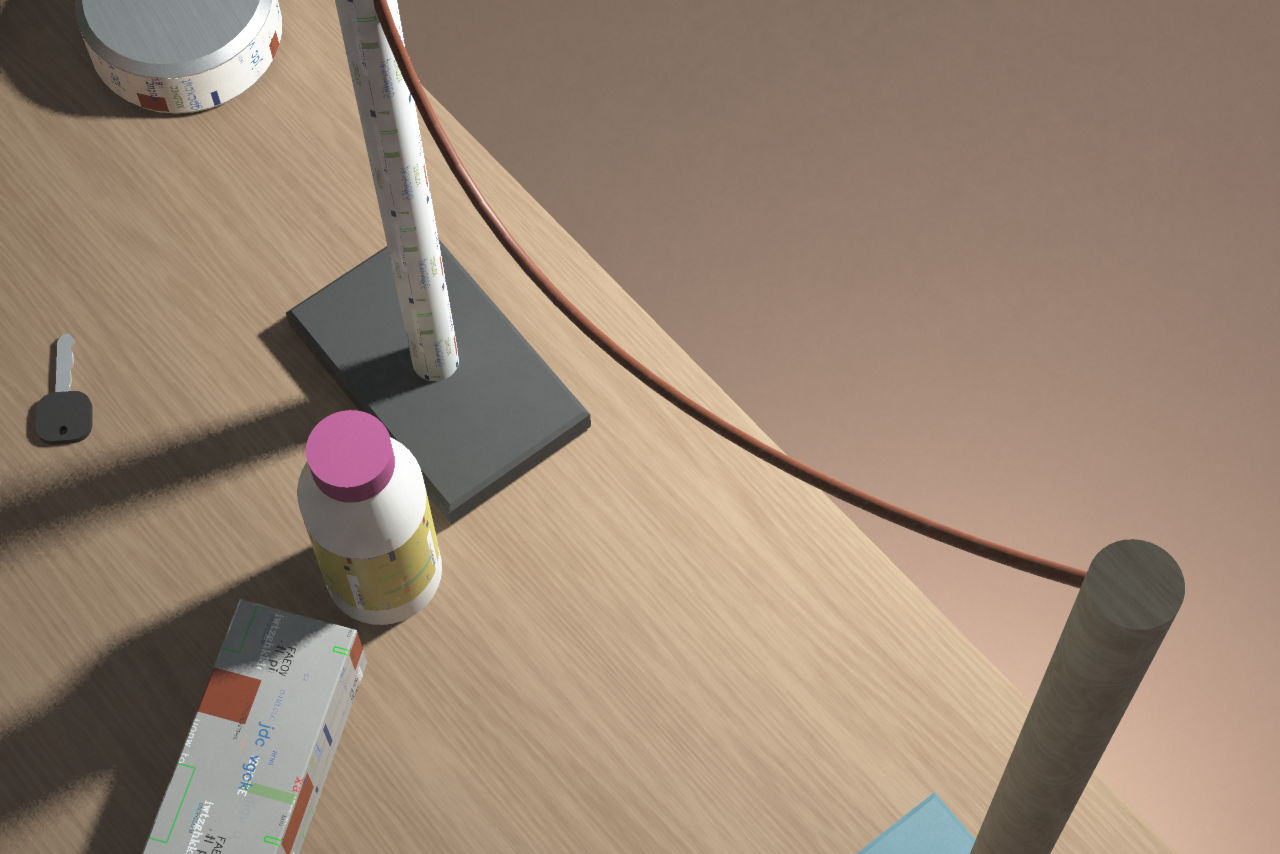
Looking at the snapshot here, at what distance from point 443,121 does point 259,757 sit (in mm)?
305

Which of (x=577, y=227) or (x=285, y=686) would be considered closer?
(x=285, y=686)

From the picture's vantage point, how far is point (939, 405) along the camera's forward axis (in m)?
1.65

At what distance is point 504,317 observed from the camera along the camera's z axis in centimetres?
95.2

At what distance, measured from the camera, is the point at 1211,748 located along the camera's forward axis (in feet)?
5.03

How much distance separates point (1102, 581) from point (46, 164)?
0.63 meters

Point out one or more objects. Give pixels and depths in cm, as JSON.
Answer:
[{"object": "key", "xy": [64, 403], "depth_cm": 94.9}]

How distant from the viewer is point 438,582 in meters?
0.91

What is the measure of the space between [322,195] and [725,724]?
290mm

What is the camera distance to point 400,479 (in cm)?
83.5

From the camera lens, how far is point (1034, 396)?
1.65 m

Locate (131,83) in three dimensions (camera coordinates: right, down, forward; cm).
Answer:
(-21.6, -14.6, 99.5)

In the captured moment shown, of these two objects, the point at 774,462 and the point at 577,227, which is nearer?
the point at 774,462

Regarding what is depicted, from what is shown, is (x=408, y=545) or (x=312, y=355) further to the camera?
(x=312, y=355)

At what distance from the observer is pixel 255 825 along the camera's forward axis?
83.7 cm

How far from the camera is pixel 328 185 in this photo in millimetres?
997

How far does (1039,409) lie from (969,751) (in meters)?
0.79

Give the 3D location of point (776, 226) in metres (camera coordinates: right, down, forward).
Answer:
(0.100, -0.147, 1.711)
